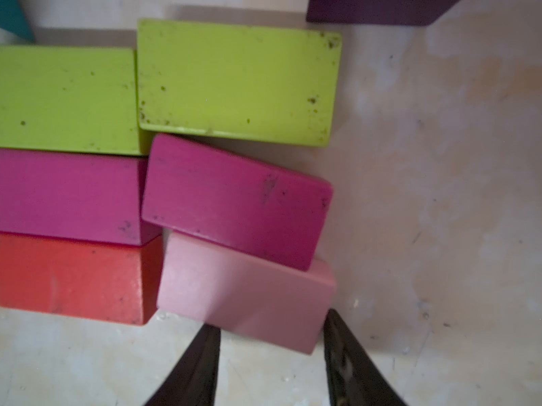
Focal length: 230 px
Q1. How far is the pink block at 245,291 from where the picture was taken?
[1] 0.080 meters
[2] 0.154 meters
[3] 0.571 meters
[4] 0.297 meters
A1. 1

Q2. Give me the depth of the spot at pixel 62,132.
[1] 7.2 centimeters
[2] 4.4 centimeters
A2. 1

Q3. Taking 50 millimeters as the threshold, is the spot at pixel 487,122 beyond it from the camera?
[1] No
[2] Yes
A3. 2

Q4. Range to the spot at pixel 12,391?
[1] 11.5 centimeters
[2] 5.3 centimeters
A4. 1

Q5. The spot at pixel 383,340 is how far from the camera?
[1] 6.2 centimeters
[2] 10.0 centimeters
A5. 2

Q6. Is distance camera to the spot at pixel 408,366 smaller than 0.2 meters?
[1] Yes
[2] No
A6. 1

